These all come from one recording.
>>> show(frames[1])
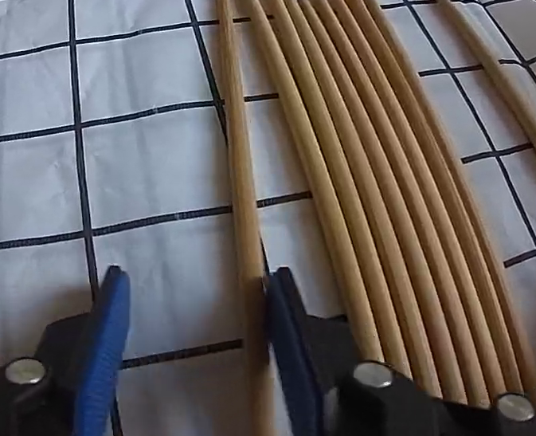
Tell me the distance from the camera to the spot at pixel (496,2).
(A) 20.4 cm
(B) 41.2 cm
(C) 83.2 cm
A
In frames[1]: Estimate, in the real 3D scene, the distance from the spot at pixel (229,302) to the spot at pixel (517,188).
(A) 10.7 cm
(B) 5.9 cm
A
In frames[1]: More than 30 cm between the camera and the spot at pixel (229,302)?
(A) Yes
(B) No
B
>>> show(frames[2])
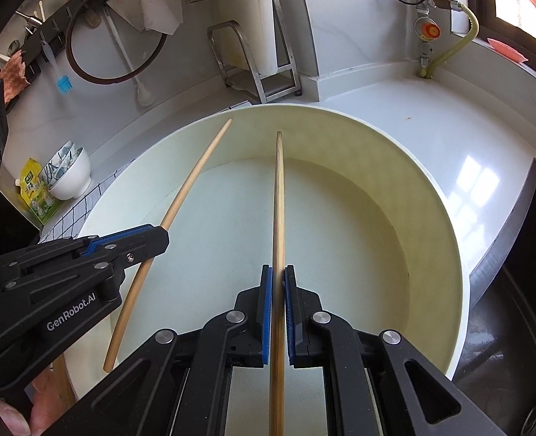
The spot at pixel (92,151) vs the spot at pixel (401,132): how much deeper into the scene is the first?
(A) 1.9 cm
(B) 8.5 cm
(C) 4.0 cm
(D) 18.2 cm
D
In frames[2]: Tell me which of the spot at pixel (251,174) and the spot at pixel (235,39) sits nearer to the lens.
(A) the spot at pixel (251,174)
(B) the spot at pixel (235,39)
A
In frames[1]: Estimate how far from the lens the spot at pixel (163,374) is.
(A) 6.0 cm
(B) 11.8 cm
B
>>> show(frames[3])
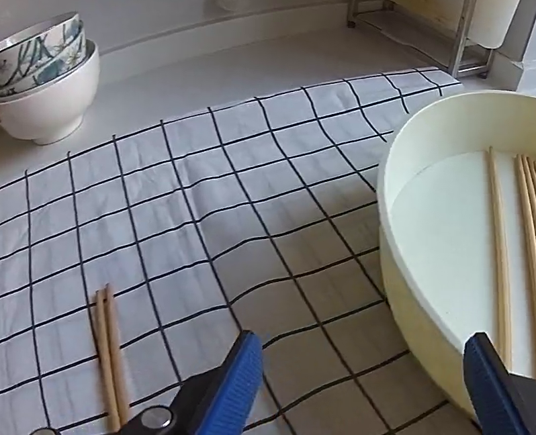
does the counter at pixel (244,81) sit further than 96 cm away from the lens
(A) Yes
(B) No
B
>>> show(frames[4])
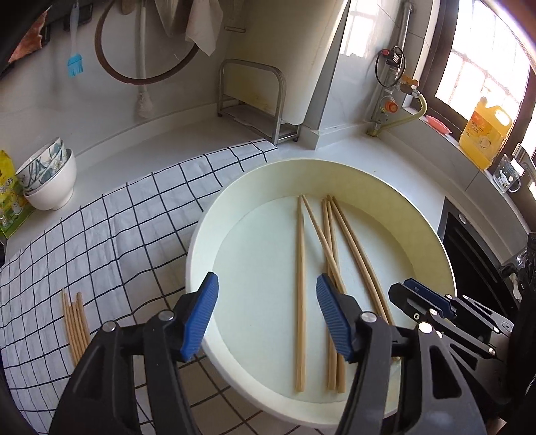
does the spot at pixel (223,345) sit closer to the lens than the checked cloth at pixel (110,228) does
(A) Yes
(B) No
A
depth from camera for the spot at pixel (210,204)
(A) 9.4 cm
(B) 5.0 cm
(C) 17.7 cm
C
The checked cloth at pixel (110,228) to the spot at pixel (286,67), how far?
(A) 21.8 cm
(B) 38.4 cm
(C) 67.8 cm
B
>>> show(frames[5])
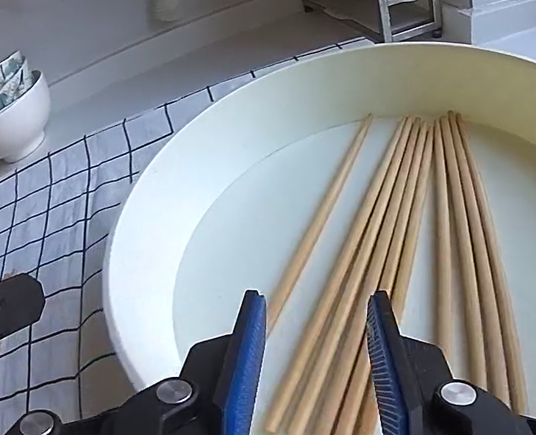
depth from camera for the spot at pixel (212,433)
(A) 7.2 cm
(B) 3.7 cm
A
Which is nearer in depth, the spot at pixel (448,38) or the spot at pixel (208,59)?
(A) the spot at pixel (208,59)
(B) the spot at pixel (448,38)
B
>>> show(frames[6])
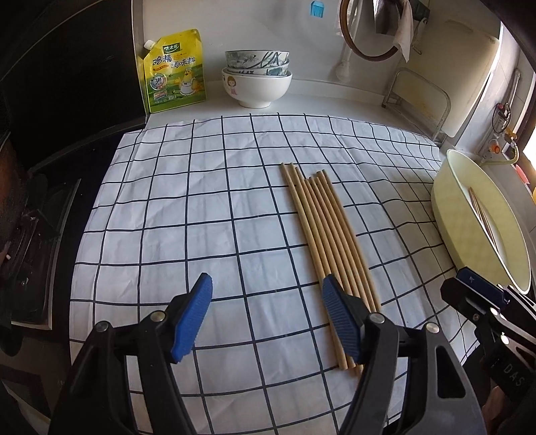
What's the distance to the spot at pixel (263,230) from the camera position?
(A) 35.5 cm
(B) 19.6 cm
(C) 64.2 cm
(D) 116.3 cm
B
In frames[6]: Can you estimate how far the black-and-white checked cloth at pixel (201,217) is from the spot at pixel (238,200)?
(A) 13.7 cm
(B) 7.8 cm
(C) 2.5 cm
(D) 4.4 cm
D
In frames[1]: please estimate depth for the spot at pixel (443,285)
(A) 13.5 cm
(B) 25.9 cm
A
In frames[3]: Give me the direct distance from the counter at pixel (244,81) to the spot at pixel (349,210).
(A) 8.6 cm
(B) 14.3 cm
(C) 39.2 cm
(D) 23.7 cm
D
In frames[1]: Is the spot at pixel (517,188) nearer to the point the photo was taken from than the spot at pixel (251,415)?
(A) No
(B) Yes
A
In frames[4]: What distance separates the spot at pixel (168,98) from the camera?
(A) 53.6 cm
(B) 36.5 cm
B
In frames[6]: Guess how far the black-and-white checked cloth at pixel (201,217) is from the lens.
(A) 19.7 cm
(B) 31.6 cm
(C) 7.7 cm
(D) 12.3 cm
A
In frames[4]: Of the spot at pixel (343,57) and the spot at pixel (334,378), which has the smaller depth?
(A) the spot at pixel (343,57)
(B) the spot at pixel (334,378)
B
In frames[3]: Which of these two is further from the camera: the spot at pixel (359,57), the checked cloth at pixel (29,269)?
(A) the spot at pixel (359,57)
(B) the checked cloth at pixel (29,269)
A
